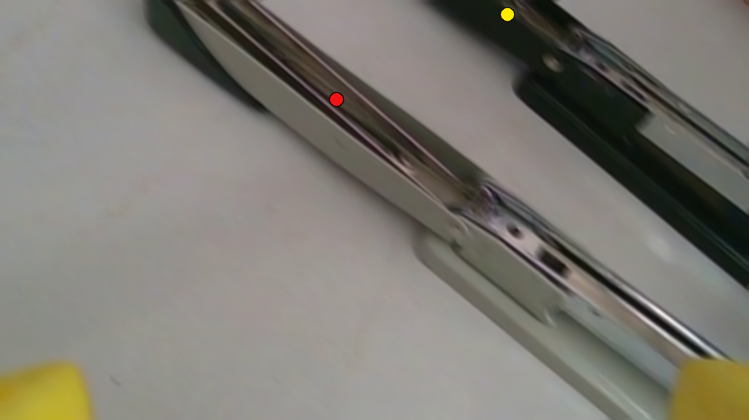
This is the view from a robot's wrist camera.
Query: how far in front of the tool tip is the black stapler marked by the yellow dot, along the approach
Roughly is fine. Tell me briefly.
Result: 19 cm ahead.
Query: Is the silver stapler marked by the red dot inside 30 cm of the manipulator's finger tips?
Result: Yes.
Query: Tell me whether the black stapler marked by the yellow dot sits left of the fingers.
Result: No.
